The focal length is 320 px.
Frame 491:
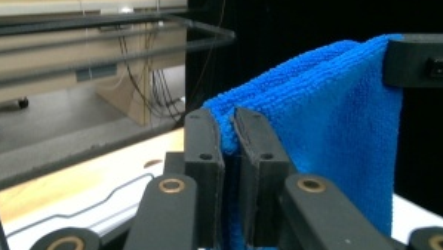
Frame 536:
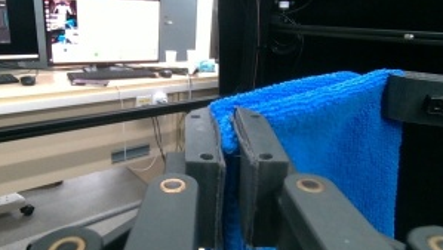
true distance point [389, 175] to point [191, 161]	163 mm
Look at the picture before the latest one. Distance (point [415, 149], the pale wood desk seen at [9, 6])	1536 mm
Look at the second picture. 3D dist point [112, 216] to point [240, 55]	1078 mm
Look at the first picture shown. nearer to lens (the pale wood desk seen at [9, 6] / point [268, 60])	The pale wood desk seen at [9, 6]
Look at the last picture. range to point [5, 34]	1386 mm
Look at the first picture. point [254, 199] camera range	78 mm
